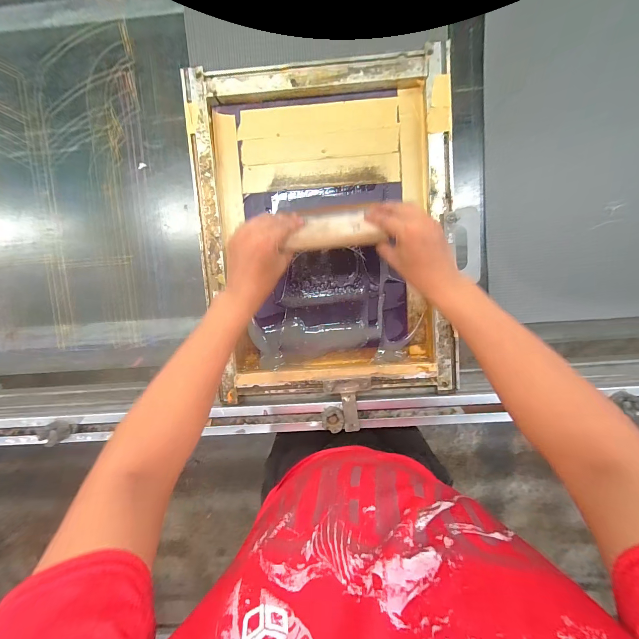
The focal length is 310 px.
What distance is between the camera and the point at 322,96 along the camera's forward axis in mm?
497

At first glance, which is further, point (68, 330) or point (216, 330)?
point (68, 330)

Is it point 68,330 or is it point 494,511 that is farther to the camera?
point 494,511

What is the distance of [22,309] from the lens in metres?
0.56

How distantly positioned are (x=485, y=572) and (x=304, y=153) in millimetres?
567

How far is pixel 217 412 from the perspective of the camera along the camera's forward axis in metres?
0.54

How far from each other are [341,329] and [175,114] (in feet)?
1.51

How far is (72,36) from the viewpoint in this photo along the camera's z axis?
51.1 centimetres

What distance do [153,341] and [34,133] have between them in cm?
40.1

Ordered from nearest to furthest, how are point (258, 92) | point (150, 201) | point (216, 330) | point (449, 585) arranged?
point (449, 585) → point (216, 330) → point (258, 92) → point (150, 201)

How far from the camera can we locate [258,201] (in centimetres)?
53.2

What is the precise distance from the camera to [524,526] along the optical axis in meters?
1.27

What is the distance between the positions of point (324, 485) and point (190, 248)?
1.431ft

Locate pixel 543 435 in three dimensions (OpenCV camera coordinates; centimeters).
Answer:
(21.4, 11.1, 29.6)

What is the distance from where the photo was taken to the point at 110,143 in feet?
1.72

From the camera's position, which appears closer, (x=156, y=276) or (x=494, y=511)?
(x=156, y=276)

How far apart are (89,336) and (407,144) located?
0.66 m

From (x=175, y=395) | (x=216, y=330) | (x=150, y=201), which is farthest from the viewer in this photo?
(x=150, y=201)

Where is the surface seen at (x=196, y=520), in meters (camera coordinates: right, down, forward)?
(-0.562, 0.919, 1.419)

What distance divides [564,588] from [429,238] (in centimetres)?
32.9

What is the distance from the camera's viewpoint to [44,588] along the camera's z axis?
0.19 m

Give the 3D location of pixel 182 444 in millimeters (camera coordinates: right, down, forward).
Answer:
(-144, 132, 326)

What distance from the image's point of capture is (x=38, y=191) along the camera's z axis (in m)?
0.54
